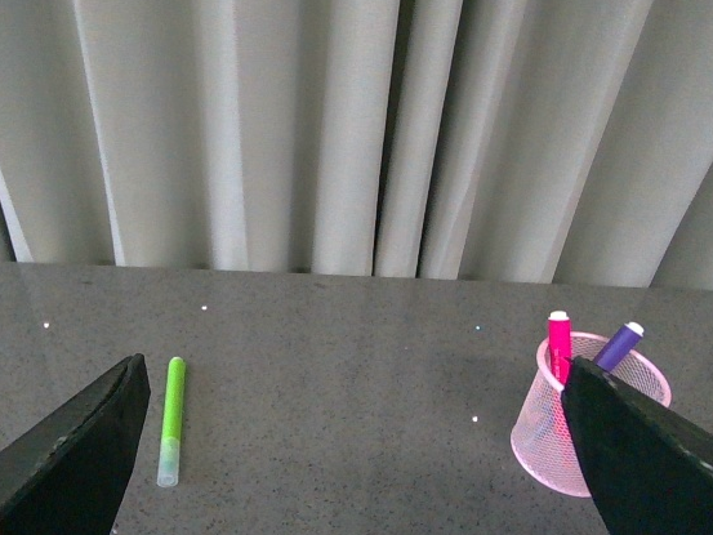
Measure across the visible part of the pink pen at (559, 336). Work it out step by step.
Physical span ≈ 5.3 cm
Edges: (558, 311), (561, 383)
Apparent span = √((561 − 558)² + (383 − 311)²) = 72 px
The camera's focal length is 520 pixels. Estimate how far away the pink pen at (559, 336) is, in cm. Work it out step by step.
Distance from the camera = focal length × physical span ÷ apparent span = 520 × 5.3 ÷ 72 = 38.3 cm
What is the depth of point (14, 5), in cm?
50.7
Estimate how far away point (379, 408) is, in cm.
47.0
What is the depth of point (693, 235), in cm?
65.8
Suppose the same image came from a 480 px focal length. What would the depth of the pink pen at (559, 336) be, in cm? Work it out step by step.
Distance from the camera = focal length × physical span ÷ apparent span = 480 × 5.3 ÷ 72 = 35.3 cm
